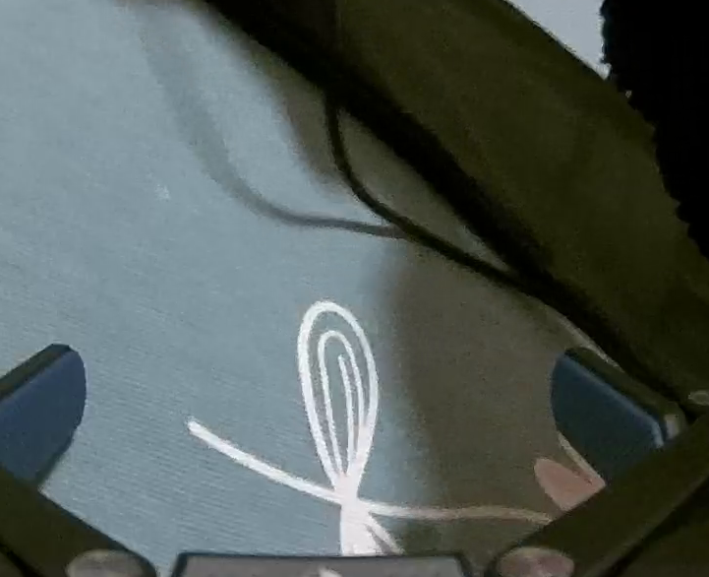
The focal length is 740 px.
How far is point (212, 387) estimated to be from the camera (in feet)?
0.61

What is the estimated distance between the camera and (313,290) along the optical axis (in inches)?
8.80

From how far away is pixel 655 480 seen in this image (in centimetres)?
8.2

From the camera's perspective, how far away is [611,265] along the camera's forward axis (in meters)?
0.32

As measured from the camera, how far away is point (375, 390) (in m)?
0.21

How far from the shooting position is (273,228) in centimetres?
22.8

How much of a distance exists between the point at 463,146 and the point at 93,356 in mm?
193

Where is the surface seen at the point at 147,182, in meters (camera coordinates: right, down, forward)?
(-0.062, -0.031, 0.210)

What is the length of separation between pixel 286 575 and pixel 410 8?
1.116 ft

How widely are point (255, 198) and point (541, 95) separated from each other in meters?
0.22

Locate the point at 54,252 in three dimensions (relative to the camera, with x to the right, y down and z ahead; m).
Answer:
(-0.078, -0.008, 0.180)

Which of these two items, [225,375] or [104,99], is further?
[104,99]

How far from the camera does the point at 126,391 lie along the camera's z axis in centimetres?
17.0

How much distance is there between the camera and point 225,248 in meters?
0.21

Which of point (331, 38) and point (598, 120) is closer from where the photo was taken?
point (331, 38)

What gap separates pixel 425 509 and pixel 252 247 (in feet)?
0.30

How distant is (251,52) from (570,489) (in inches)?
7.95

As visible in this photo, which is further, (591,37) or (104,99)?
(591,37)

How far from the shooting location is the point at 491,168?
308mm

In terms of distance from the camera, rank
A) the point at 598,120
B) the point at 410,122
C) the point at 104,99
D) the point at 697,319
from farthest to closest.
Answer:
the point at 598,120 → the point at 697,319 → the point at 410,122 → the point at 104,99

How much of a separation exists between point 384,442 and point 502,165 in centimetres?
15.8

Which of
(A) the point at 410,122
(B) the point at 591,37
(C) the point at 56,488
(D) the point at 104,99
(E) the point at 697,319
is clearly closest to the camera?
(C) the point at 56,488

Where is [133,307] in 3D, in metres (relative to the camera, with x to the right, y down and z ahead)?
(-0.057, 0.006, 0.184)
